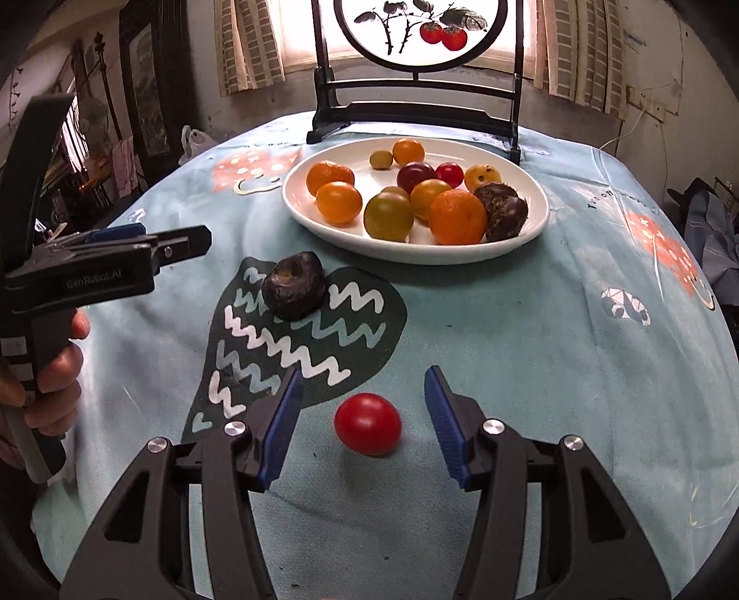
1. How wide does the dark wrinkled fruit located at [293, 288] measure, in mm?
43
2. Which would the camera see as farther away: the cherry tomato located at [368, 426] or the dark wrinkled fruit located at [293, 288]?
dark wrinkled fruit
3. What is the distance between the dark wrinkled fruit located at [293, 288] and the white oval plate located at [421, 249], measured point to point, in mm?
83
